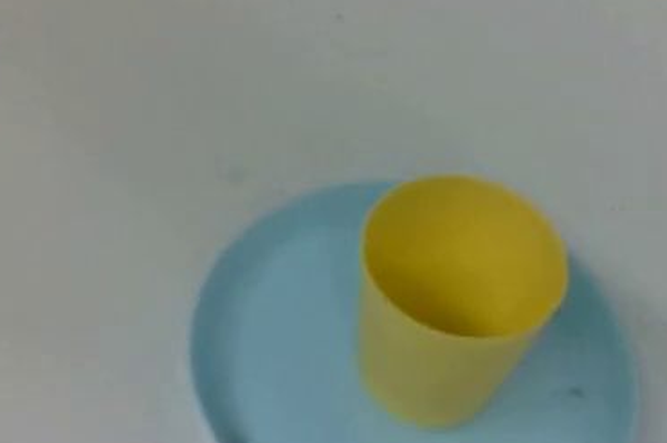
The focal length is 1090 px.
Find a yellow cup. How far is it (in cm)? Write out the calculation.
Location: (464, 265)
Edge pixels: (457, 423), (468, 176)
Size in pixels = √((468 − 457)² + (423 − 176)²) = 247 px
Physical size ≈ 10.2 cm
Depth = focal length × physical size ÷ size in pixels = 1090 × 10.2 ÷ 247 = 45.0 cm
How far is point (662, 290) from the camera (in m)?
0.504
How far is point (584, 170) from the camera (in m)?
0.538
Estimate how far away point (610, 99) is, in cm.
56.7
